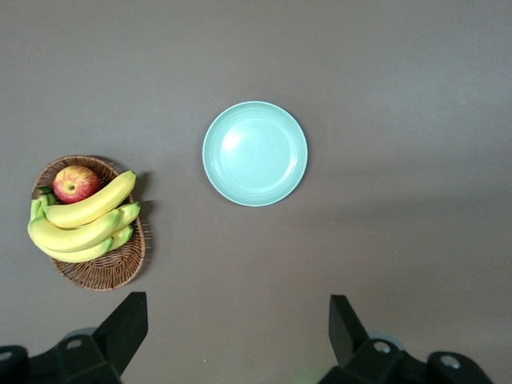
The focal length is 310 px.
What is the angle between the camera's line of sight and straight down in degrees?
9
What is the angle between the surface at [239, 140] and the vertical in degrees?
89
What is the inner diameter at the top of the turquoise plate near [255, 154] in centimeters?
18.6
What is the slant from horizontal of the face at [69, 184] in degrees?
8
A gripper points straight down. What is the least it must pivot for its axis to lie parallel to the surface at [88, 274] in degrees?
61
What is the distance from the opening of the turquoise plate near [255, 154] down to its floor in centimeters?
1.8
